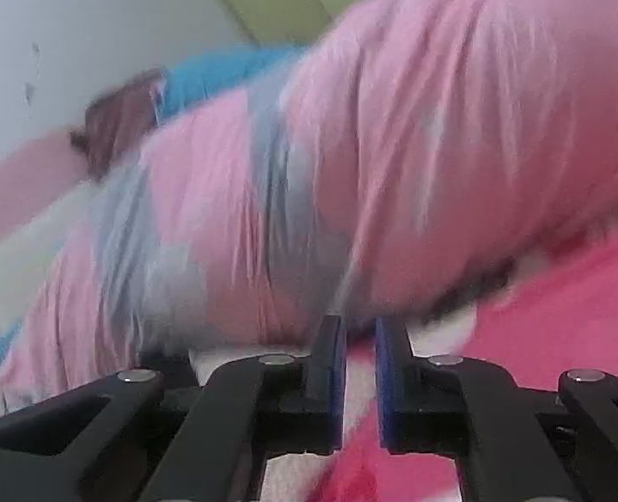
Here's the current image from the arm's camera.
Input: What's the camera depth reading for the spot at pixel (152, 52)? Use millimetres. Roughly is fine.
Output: 1943 mm
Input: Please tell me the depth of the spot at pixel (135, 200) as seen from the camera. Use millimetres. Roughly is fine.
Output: 795 mm
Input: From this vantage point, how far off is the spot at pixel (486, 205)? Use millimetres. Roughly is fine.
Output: 606 mm
